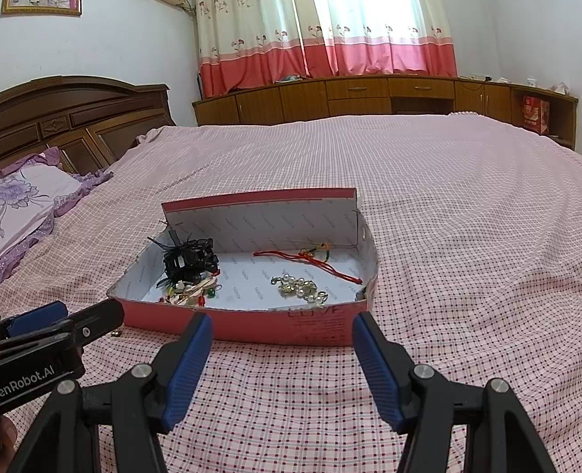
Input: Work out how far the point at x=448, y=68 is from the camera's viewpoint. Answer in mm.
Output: 1880 mm.
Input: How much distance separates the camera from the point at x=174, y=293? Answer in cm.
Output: 30.1 cm.
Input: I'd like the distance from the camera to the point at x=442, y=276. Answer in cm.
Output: 26.7 cm.
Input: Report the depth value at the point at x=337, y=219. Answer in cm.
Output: 33.9 cm.
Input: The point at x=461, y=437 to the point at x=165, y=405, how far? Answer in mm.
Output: 182 mm.
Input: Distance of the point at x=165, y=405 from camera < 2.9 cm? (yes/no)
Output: No.
